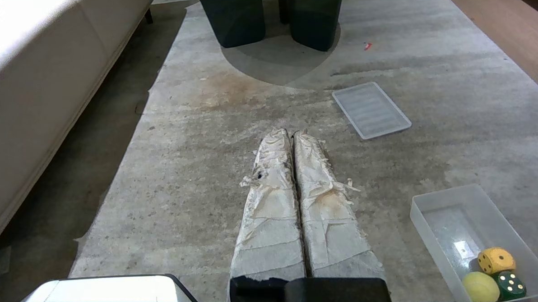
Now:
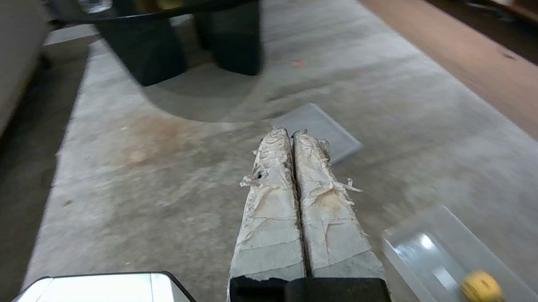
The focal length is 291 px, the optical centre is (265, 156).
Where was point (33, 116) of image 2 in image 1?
[134, 60]
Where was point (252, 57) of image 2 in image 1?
[326, 35]
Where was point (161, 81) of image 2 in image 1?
[240, 45]
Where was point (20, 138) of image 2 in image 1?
[122, 74]
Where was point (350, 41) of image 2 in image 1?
[426, 32]
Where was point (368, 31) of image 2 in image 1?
[449, 24]
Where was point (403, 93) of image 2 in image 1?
[469, 87]
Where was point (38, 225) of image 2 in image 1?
[128, 140]
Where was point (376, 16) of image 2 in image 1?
[461, 10]
